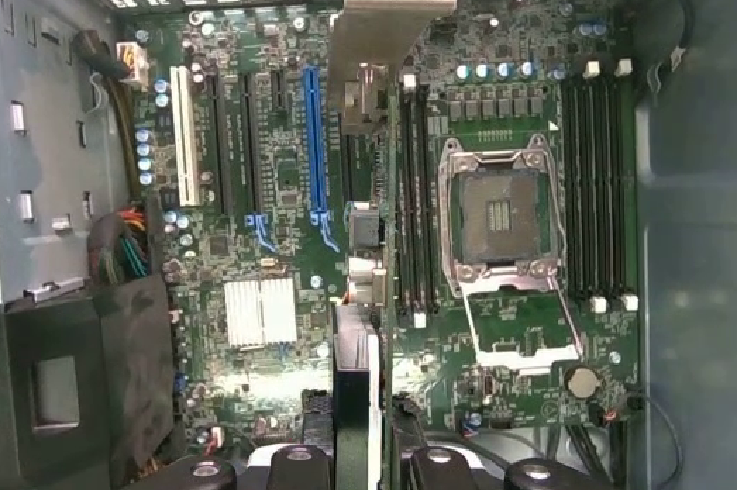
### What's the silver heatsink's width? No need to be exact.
About 4 cm.

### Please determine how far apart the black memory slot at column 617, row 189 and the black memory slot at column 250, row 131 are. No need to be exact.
About 24 cm.

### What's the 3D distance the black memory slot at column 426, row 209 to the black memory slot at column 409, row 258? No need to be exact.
About 3 cm.

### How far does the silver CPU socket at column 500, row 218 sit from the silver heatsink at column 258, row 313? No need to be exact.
About 17 cm.

